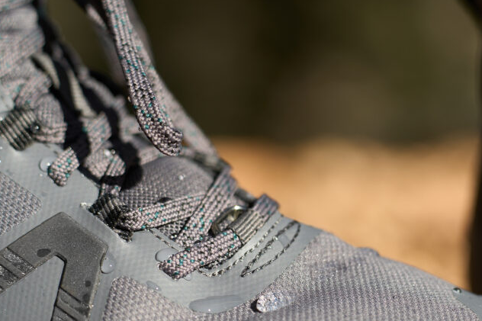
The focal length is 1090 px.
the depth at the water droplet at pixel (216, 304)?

26.0 centimeters

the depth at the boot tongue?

27.6 centimeters

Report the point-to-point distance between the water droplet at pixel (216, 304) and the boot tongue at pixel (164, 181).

3.7 centimeters

